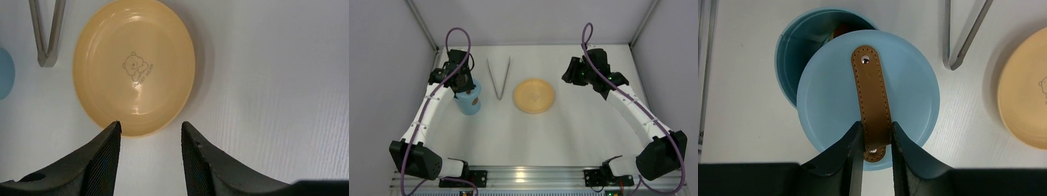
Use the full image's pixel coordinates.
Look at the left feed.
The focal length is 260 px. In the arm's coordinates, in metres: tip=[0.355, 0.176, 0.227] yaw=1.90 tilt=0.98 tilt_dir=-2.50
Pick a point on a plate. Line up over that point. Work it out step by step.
Plate: at (162, 35)
Going straight down, the gripper lands at: (219, 111)
Offset right in the image ~ -0.075 m
Offset up in the image ~ 0.105 m
Image right, in the arm's axes = (cos(yaw), sin(yaw)) = (cos(1.90), sin(1.90)) = (-0.323, 0.946)
Image up, in the arm's axes = (-sin(yaw), cos(yaw)) = (-0.946, -0.323)
Move = offset right * image right + offset up * image up = -0.075 * (-0.323, 0.946) + 0.105 * (-0.946, -0.323) = (-0.075, -0.105) m
New position = tip + move = (0.355, 0.176) + (-0.075, -0.105) = (0.280, 0.071) m
Distance to move = sqrt((-0.075)**2 + (-0.105)**2) = 0.129 m
Lined up before the move (within 0.02 m)? 0.129 >= 0.02, so no
